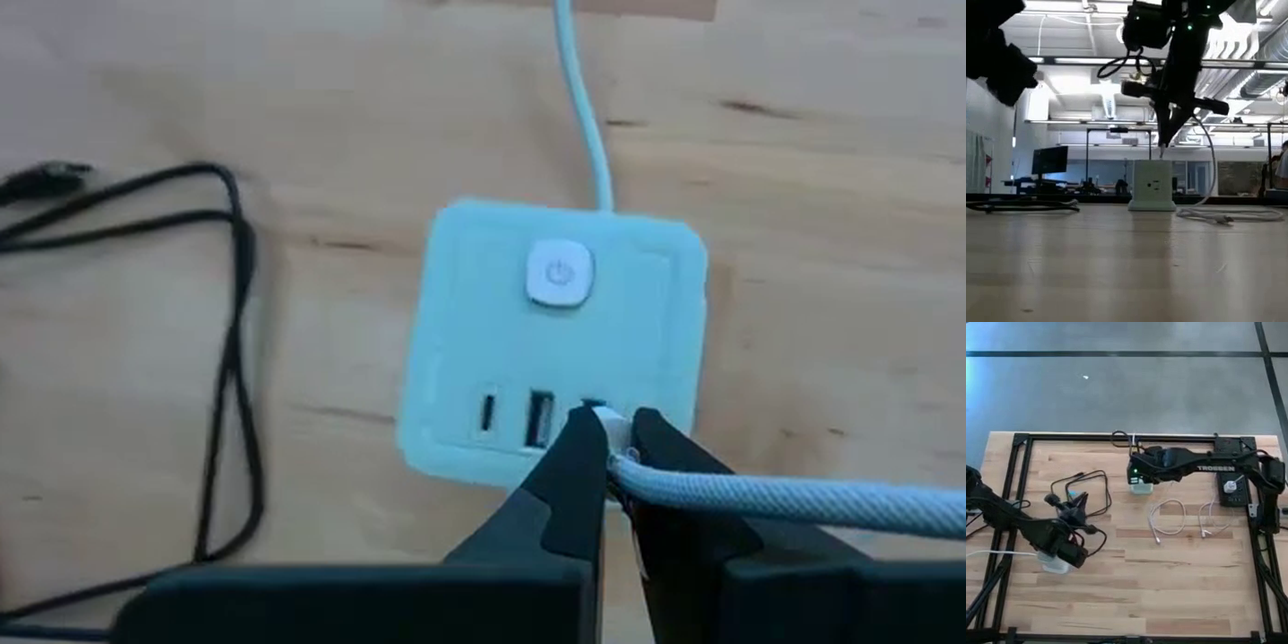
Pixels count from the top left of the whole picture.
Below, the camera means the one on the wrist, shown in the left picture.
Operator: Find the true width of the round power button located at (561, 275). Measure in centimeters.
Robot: Roughly 1.5 cm.
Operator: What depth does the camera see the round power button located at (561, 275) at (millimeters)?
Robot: Roughly 138 mm.
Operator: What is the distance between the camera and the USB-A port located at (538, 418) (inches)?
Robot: Roughly 5.4 in.
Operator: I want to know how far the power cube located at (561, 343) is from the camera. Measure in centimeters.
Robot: Roughly 13.7 cm.
